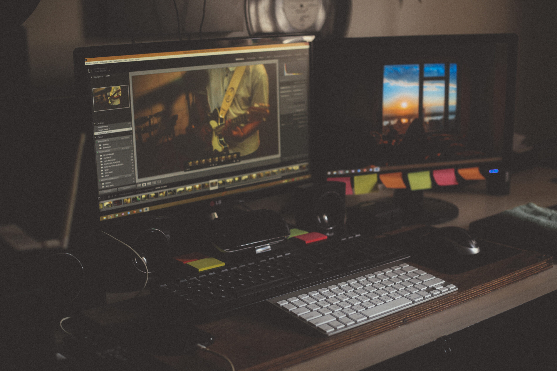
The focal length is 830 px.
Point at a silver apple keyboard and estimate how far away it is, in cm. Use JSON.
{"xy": [361, 296], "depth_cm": 124.8}
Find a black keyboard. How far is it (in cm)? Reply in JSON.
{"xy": [276, 272], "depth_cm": 130.3}
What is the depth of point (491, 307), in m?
1.277
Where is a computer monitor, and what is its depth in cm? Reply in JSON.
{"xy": [192, 121], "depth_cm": 144.7}
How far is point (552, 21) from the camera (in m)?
2.265
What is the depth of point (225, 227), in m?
1.439
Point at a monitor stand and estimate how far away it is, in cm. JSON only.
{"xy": [423, 208], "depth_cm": 176.2}
